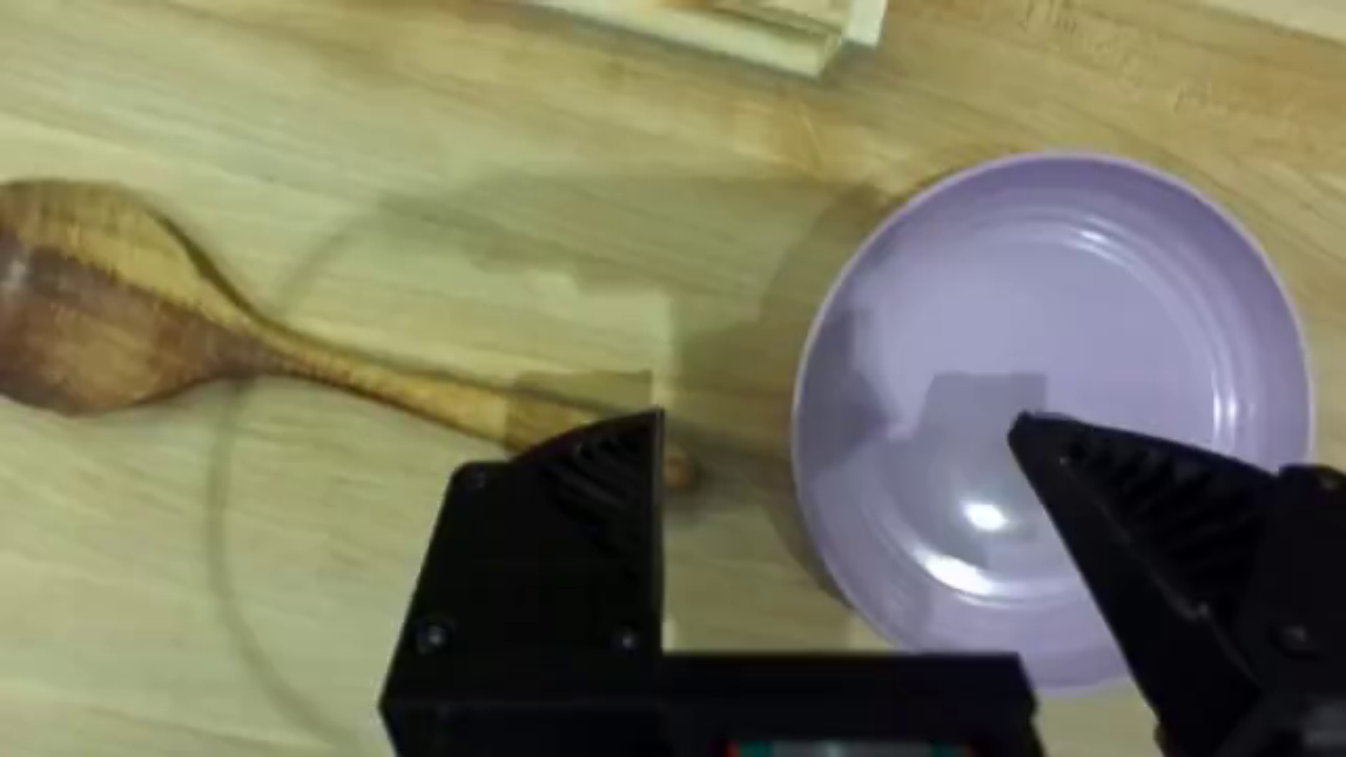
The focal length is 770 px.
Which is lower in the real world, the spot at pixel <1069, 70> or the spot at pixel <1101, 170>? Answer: spot at pixel <1069, 70>
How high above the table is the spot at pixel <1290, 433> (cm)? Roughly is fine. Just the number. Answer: 2
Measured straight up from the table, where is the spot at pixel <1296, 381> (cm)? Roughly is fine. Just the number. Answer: 2
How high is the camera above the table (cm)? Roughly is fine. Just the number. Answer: 26
